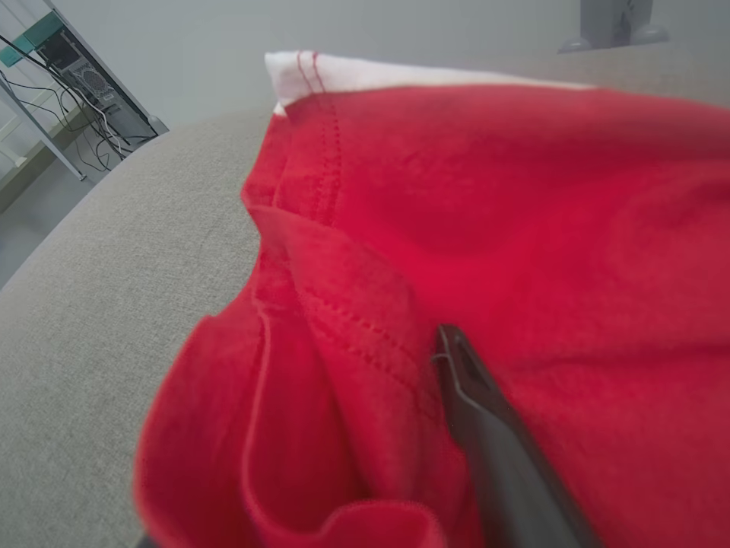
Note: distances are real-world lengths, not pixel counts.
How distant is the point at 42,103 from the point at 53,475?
2032 millimetres

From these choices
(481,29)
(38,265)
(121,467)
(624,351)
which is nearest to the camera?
(624,351)

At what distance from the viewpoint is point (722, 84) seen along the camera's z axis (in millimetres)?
150

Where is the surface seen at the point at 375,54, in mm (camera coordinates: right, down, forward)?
(14, -308, 553)

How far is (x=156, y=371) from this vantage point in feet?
0.588

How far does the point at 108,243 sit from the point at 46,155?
1.934m

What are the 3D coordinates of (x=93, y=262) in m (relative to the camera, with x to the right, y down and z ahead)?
(-0.206, -0.008, 0.284)

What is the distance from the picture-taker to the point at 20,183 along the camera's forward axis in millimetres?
1647

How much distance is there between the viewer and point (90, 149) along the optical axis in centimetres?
156.9

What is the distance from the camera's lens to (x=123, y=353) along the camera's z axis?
20.0 centimetres

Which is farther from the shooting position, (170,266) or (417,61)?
(417,61)

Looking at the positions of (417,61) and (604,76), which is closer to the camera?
(604,76)

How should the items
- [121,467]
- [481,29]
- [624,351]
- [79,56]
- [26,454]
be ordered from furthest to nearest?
1. [79,56]
2. [481,29]
3. [26,454]
4. [121,467]
5. [624,351]

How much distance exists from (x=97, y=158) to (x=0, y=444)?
1593 millimetres

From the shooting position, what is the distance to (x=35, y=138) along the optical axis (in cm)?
173.8

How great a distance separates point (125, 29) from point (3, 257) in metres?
1.126

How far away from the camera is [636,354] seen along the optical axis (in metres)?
0.092

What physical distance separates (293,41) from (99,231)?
1.460 ft

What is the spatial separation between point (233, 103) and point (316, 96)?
0.755 metres

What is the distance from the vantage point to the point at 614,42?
0.417 meters

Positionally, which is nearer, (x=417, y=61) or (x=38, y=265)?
(x=38, y=265)

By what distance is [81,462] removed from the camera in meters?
0.168

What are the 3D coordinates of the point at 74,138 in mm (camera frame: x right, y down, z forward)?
(-1299, -602, 1705)
